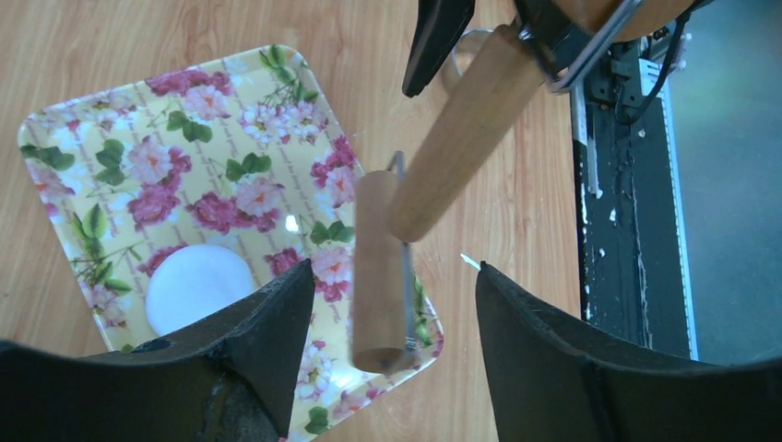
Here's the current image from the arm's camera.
<question>Along the direction of approach, how far does the white dough at (x=202, y=278) lie ahead of the tips in cm? Number only.</question>
<answer>6.5</answer>
<question>How far forward of the tool tip is the flowered tray at (x=196, y=157), along the tool axis in cm? Number only.</question>
<answer>15.7</answer>
<question>how much further forward from the fingertips to the light wooden roller handle at (x=501, y=82)
Measure in cm. Number only.</question>
<answer>1.8</answer>
<question>My fingers vs the flowered tray at (x=196, y=157): how far apart, left to right in cm? Number only. Positive means right.</question>
<answer>-15.8</answer>
<question>For alignment with the white dough at (x=202, y=278), what lateral step should the arm take in cm? Number only. Positive means right.</question>
<answer>-13.6</answer>
<question>Would you say the light wooden roller handle at (x=501, y=82) is left or right of the gripper?</question>
<answer>right</answer>
